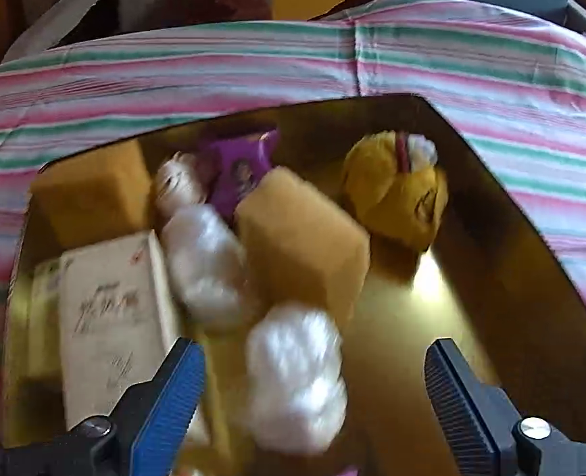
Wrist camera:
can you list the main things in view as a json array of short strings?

["brown box or tray", "striped cloth", "white crinkled bundles", "purple wrapped item", "yellow crinkled bundle", "tan blocks", "pale carton", "dark gripper fingers"]

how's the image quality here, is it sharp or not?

it's pretty soft and blurry, with shiny highlights on some of the items.

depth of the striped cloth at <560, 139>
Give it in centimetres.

about 35.2 cm

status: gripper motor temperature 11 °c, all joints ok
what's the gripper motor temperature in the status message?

the gripper motor is at 11 °c.

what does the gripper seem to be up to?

it looks like it's reaching into a container of small items, maybe to pick one up or put one down.

